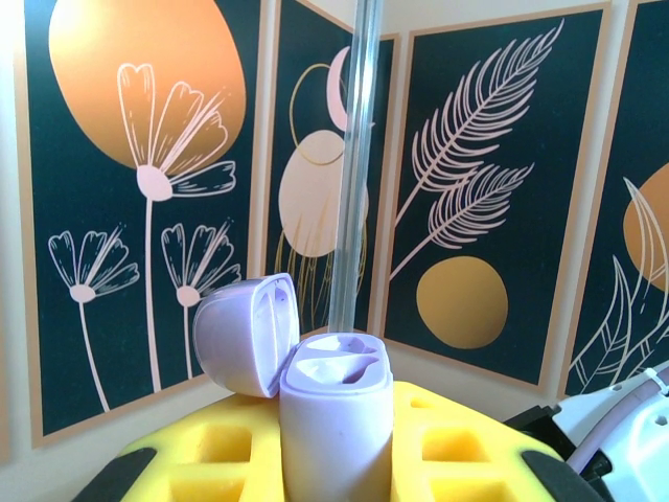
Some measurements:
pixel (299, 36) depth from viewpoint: 70.3 cm
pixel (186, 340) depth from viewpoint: 61.9 cm
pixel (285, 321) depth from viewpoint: 8.7 cm
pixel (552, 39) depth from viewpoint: 65.3 cm
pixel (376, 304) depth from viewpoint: 89.6 cm
